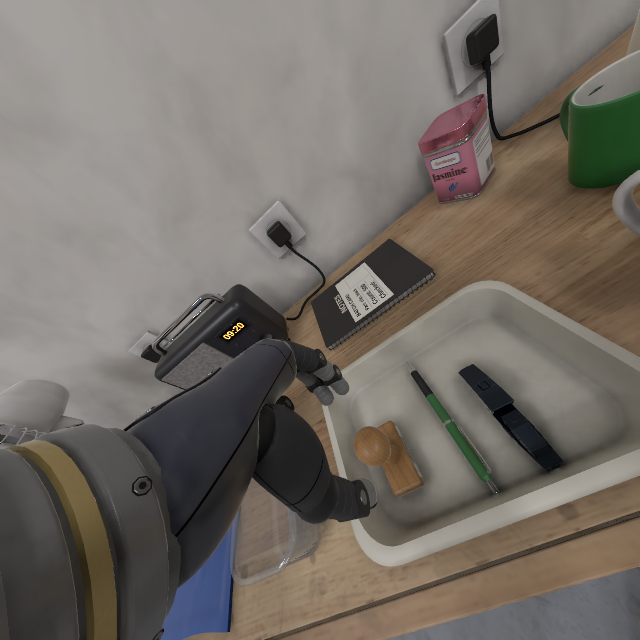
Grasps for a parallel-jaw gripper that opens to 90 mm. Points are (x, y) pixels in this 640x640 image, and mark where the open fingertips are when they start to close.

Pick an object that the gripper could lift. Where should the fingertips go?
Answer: [[465, 402], [506, 381]]

